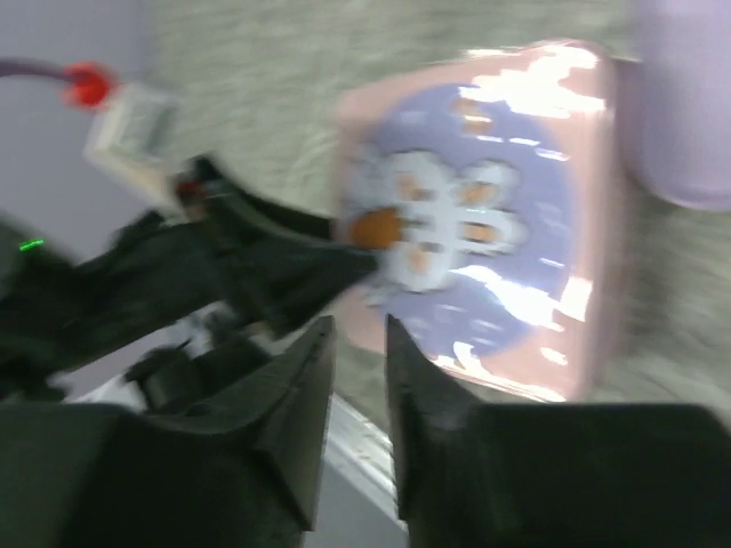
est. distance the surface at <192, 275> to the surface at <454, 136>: 16.8 cm.
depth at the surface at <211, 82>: 52.5 cm.
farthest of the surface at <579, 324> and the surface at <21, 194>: The surface at <21, 194>.
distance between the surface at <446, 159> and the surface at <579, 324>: 11.5 cm.
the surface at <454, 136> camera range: 25.1 cm.
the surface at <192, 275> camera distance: 25.7 cm.
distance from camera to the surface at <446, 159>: 25.8 cm.
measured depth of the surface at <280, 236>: 25.8 cm.
